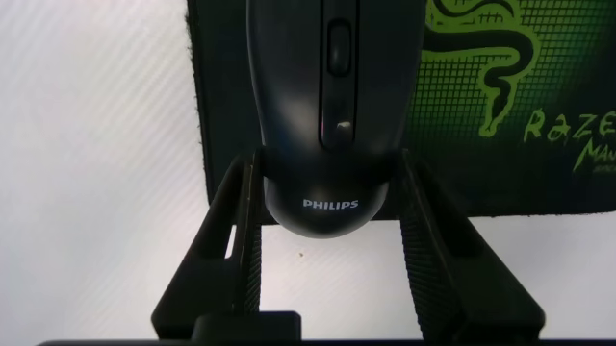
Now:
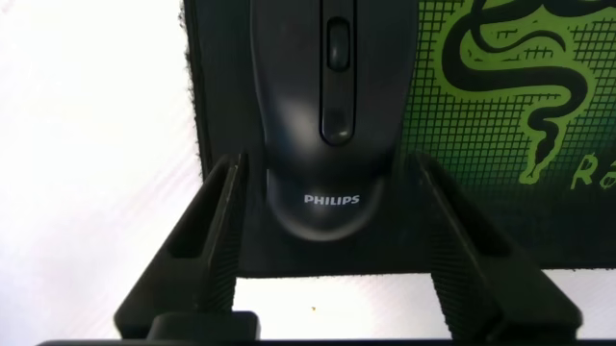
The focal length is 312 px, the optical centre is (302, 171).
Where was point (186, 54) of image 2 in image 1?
[185, 16]
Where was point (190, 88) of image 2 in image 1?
[189, 47]
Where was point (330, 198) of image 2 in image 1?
moved
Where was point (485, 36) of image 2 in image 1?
[445, 2]
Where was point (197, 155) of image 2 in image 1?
[196, 109]
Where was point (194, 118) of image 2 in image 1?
[193, 75]
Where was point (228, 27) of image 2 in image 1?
out of view
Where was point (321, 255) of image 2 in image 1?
hidden
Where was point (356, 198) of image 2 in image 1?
on the gripper
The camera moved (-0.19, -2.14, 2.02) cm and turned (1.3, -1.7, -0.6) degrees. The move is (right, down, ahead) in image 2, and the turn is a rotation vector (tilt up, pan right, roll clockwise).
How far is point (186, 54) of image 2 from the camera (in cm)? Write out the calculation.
Match in image 1: (185, 16)
Lens distortion: small
Corrected for the turn = (185, 16) rotated by (-1.3, 1.7, 0.6) degrees = (198, 25)
Disparity in y = 25 - 54 = -29 px
Pixels from centre = 25 - 171 = -146 px
Depth = (focal length * move down - pixels from centre * move ahead) / disparity = (312 * (-2.14) - (-146) * 2.02) / (-29) = (-667.68 - (-294.92)) / (-29) = -372.76 / (-29) = 12.9 cm
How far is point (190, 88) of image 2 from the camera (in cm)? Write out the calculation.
Match in image 1: (189, 47)
Lens distortion: small
Corrected for the turn = (189, 47) rotated by (-1.3, 1.7, 0.6) degrees = (202, 55)
Disparity in y = 55 - 88 = -33 px
Pixels from centre = 55 - 171 = -116 px
Depth = (focal length * move down - pixels from centre * move ahead) / disparity = (312 * (-2.14) - (-116) * 2.02) / (-33) = (-667.68 - (-234.32)) / (-33) = -433.36 / (-33) = 13.1 cm
